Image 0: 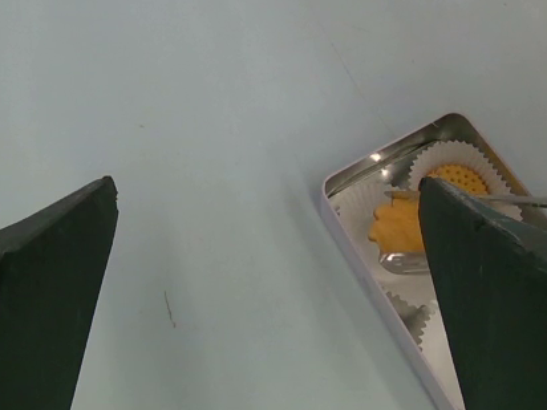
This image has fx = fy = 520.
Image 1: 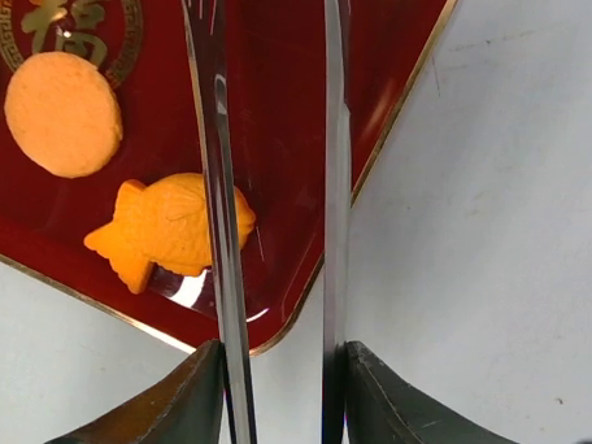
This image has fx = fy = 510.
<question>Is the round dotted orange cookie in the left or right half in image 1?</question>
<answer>left</answer>
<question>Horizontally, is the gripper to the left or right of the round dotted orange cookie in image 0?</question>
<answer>left</answer>
